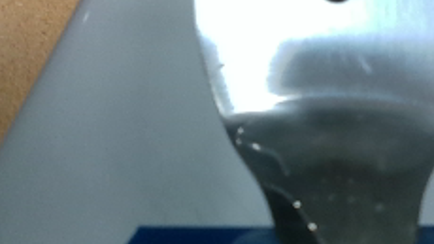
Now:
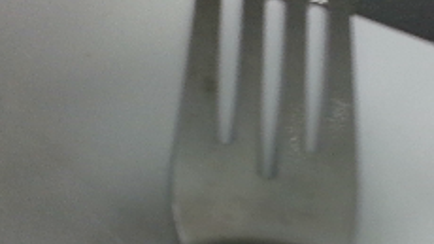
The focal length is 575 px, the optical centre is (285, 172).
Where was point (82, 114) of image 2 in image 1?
[150, 95]
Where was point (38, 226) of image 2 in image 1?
[134, 154]
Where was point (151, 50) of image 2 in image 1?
[186, 57]
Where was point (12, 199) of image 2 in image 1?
[118, 141]
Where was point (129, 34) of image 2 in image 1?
[172, 49]
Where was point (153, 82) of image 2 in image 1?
[189, 75]
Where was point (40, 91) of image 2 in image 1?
[126, 84]
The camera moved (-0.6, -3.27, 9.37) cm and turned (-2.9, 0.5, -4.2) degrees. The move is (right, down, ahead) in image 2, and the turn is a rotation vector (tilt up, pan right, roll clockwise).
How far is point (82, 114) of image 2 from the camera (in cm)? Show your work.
Same point in image 1: (150, 95)
Lens distortion: small
Without the rotation = (150, 95) rotated by (2.9, -0.5, 4.2) degrees = (151, 55)
Shift in x = 151 - 82 = 69 px
Pixels from centre = 151 - 285 = -134 px
Depth = (focal length * move right - pixels from centre * move ahead) / shift = (575 * (-0.6) - (-134) * 9.37) / 69 = (-345 - (-1255.58)) / 69 = 910.58 / 69 = 13.2 cm
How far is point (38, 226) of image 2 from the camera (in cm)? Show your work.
Same point in image 1: (134, 154)
Lens distortion: small
Without the rotation = (134, 154) rotated by (2.9, -0.5, 4.2) degrees = (131, 113)
Shift in y = 113 - 226 = -113 px
Pixels from centre = 113 - 172 = -59 px
Depth = (focal length * move down - pixels from centre * move ahead) / shift = (575 * (-3.27) - (-59) * 9.37) / (-113) = (-1880.25 - (-552.83)) / (-113) = -1327.42 / (-113) = 11.7 cm
